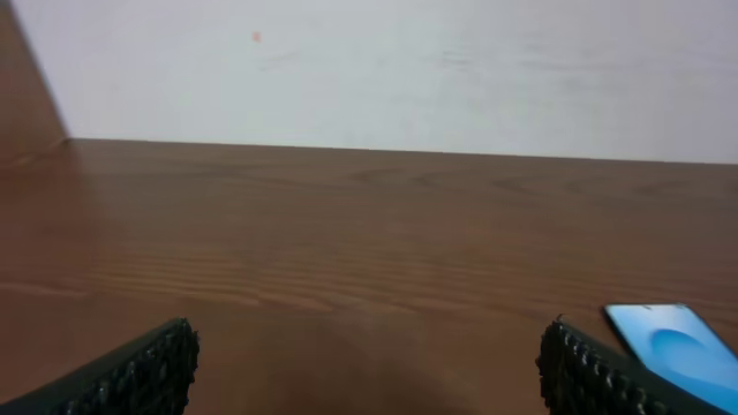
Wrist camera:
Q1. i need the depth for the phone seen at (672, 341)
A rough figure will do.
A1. 29cm

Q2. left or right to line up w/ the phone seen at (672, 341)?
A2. right

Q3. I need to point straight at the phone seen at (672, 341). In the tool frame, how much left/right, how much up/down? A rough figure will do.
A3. 24cm to the right and 15cm down

